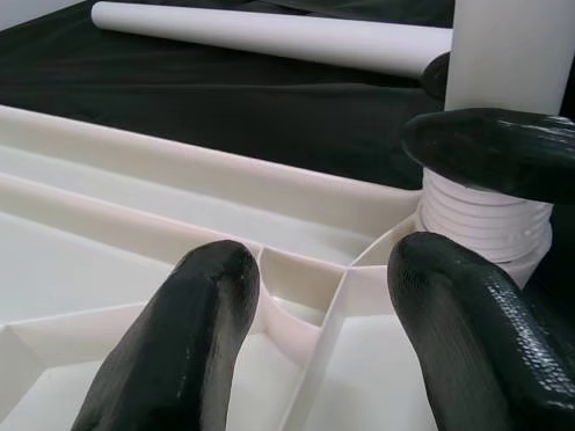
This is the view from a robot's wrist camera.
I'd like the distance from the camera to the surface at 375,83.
About 36.3 centimetres.

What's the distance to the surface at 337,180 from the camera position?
It's roughly 22.1 centimetres from the lens.

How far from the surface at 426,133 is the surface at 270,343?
Approximately 9.1 centimetres.

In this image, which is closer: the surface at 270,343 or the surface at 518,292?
Should be the surface at 518,292.

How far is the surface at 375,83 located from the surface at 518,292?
Looks like 31.4 centimetres.

